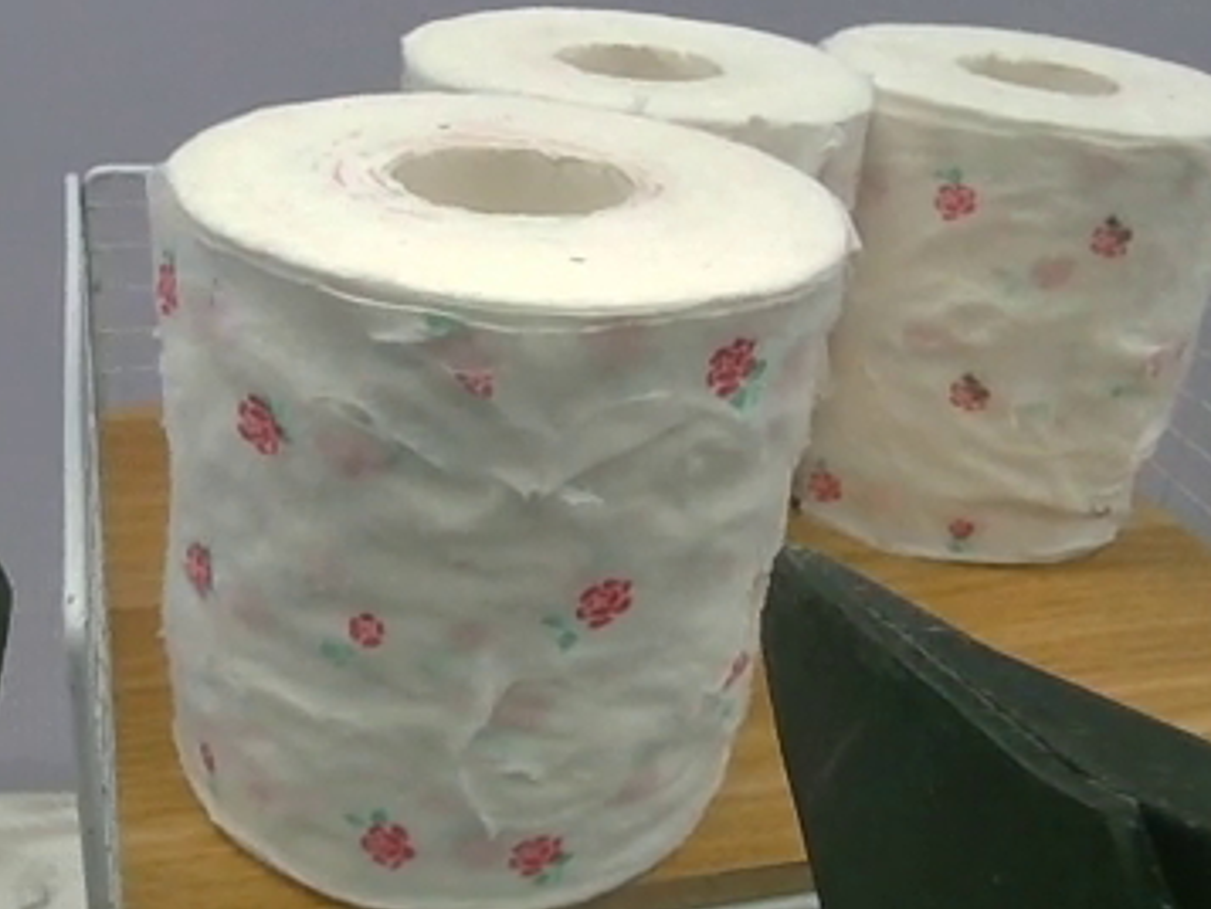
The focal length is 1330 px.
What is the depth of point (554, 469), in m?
0.189
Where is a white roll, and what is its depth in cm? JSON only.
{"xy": [486, 347], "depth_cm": 17.8}
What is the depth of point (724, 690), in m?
0.232
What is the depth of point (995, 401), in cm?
31.7
